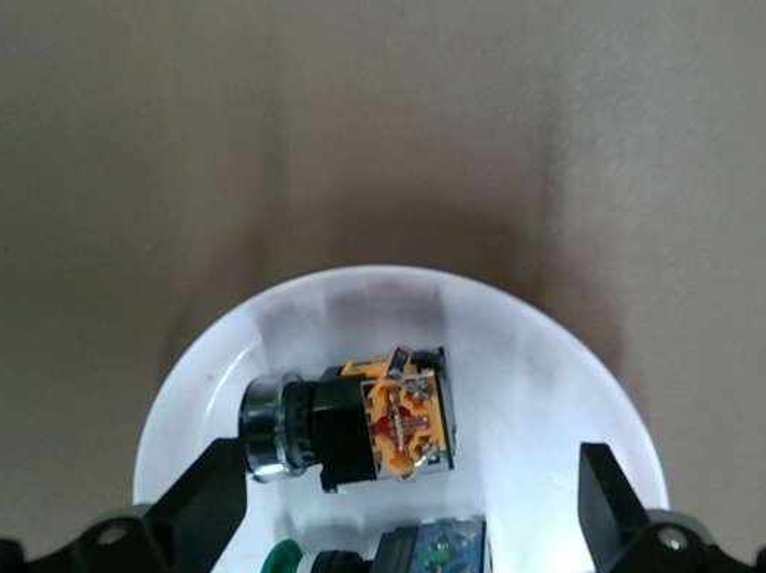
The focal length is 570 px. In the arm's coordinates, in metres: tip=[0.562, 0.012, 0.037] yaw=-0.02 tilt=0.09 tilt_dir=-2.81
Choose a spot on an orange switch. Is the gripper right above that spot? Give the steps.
Orange switch: pixel (356, 419)
Going straight down, the gripper lands at: (422, 438)
Offset right in the image ≈ -0.020 m
Offset up in the image ≈ 0.007 m
Image right, in the arm's axes = (cos(yaw), sin(yaw)) = (cos(-0.02), sin(-0.02)) = (1.000, -0.020)
Image up, in the arm's axes = (-sin(yaw), cos(yaw)) = (0.020, 1.000)
Move = offset right * image right + offset up * image up = -0.020 * (1.000, -0.020) + 0.007 * (0.020, 1.000) = (-0.020, 0.007) m
Target = tip + move = (0.562, 0.012) + (-0.020, 0.007) = (0.542, 0.019) m
Length of the move = sqrt((-0.020)^2 + 0.007^2) = 0.021 m
Lined up (within 0.02 m)? 0.021 >= 0.02, so no
